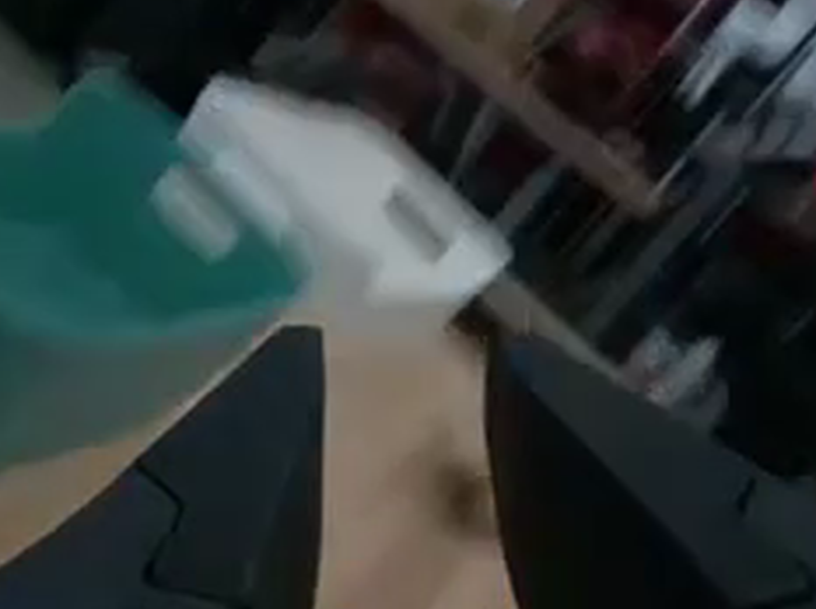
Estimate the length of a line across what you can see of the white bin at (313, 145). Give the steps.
True size: about 19.4 cm
Opposite edges: (211, 85), (447, 320)
Size in the image = sqrt((447 - 211)^2 + (320 - 85)^2) = 333 px
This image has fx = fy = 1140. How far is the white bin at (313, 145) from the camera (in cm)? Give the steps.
Distance from the camera = focal length * true size / size in the image = 1140 * 19.4 / 333 = 66.4 cm
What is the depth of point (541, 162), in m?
3.370
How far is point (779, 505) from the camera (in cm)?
7.0
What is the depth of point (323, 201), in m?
0.730
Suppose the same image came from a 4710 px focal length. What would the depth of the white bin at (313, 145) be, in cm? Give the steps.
Distance from the camera = focal length * true size / size in the image = 4710 * 19.4 / 333 = 274.4 cm
